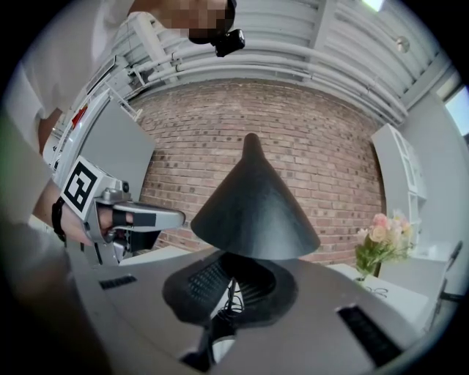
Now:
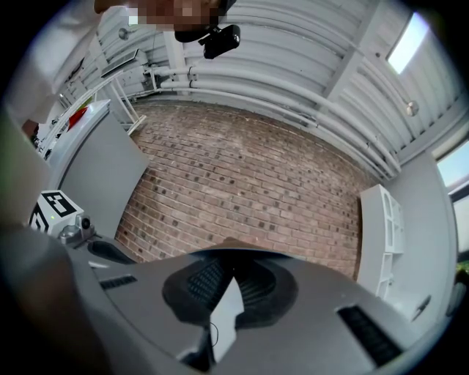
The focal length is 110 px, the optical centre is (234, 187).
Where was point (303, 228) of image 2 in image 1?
[322, 172]
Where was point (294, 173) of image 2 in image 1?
[300, 121]
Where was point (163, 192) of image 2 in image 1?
[175, 165]
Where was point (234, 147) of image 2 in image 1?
[234, 110]
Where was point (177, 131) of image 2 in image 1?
[176, 112]
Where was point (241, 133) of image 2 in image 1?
[237, 97]
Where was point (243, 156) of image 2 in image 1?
[245, 115]
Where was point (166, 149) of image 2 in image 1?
[169, 129]
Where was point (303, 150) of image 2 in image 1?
[303, 101]
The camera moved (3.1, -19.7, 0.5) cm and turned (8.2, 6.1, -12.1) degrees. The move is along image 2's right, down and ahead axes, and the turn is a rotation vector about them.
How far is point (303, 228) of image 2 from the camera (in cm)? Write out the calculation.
Match in image 1: (322, 172)
Lens distortion: too large to triangulate
Estimated depth: about 75.2 cm
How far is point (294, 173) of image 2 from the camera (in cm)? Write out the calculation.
Match in image 1: (300, 121)
Lens distortion: too large to triangulate
Estimated depth: about 92.8 cm
